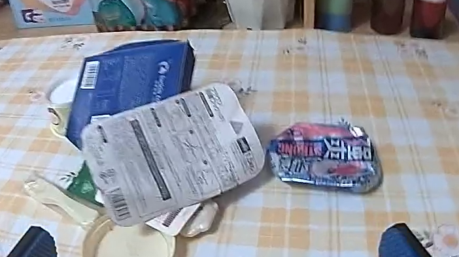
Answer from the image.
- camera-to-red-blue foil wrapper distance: 428 mm
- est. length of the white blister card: 167 mm
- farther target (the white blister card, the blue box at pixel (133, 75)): the blue box
